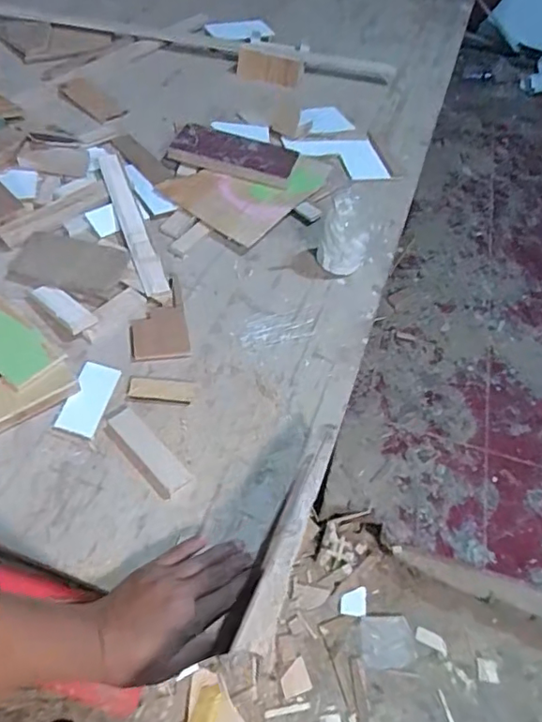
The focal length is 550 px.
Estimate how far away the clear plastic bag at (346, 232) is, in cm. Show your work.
Edges: (352, 189), (331, 275)
Actual size ≈ 12.3 cm
Size in pixels = √((352 − 331)² + (275 − 189)²) = 89 px
Distance = focal length × actual size / size in pixels = 550 × 12.3 / 89 = 76.0 cm
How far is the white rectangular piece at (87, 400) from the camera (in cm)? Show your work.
Edges: (103, 365), (71, 434)
Actual size ≈ 8.3 cm
Size in pixels = √((103 − 71)² + (434 − 365)²) = 76 px
Distance = focal length × actual size / size in pixels = 550 × 8.3 / 76 = 60.1 cm
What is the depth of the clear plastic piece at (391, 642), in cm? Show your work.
Edges: (360, 642), (415, 642)
Actual size ≈ 11.4 cm
Size in pixels = 415 − 360 = 55 px
Distance = focal length × actual size / size in pixels = 550 × 11.4 / 55 = 114.0 cm
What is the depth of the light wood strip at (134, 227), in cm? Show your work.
Edges: (102, 152), (163, 303)
Actual size ≈ 22.9 cm
Size in pixels = √((163 − 102)² + (303 − 152)²) = 163 px
Distance = focal length × actual size / size in pixels = 550 × 22.9 / 163 = 77.3 cm
